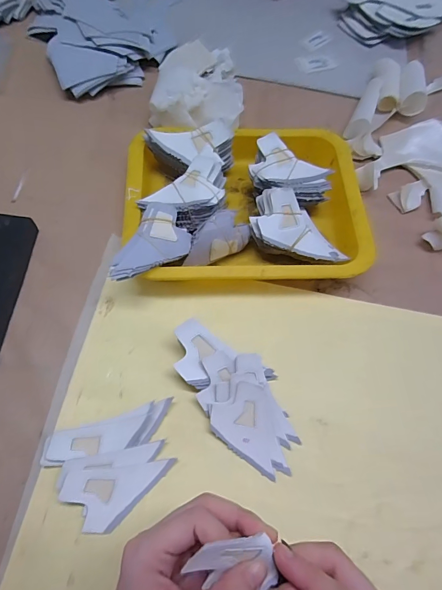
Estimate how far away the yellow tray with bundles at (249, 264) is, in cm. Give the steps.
Edge pixels: (123, 214), (368, 214)
Actual size: about 27.0 cm
Apparent size = 368 - 123 = 245 px
Focal length: about 370 px
Depth = focal length * actual size / apparent size = 370 * 27.0 / 245 = 40.8 cm
